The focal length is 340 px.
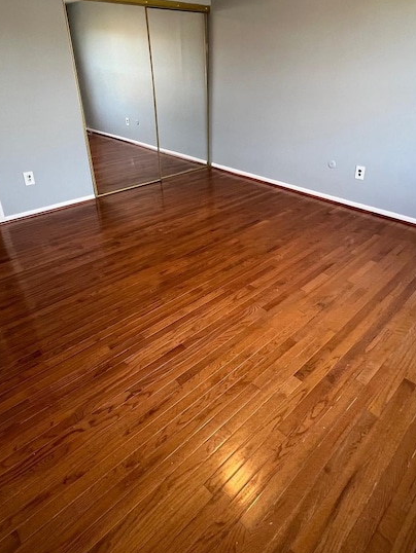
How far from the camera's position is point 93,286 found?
244 centimetres

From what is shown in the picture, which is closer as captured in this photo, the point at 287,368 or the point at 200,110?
the point at 287,368

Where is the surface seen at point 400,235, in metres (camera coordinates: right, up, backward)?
(1.74, 0.39, -2.95)

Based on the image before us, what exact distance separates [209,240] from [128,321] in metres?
1.14

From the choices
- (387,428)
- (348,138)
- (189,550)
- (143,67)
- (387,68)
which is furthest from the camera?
(143,67)

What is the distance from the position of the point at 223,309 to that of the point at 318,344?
60 cm

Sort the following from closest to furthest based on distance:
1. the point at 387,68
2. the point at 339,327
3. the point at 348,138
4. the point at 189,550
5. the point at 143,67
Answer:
1. the point at 189,550
2. the point at 339,327
3. the point at 387,68
4. the point at 348,138
5. the point at 143,67

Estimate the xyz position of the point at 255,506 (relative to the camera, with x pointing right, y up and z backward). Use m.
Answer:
(0.18, -0.80, -1.33)

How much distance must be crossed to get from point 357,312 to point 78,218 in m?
2.69

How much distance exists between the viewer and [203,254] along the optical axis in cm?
276

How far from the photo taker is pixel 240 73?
12.4 ft

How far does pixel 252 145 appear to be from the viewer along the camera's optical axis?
4.06m

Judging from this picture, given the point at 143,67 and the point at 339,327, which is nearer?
the point at 339,327

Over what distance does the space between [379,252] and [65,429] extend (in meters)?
2.47

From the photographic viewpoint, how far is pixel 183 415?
1619 mm

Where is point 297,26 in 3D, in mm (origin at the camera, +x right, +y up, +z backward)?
(906, 2554, -3073)

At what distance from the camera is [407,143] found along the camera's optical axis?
283cm

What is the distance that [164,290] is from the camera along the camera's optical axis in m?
2.38

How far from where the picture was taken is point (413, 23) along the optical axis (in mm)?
2418

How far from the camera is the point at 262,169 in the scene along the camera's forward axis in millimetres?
4097

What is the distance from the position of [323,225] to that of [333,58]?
1.63m

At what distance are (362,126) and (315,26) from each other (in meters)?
1.09

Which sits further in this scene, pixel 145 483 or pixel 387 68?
pixel 387 68
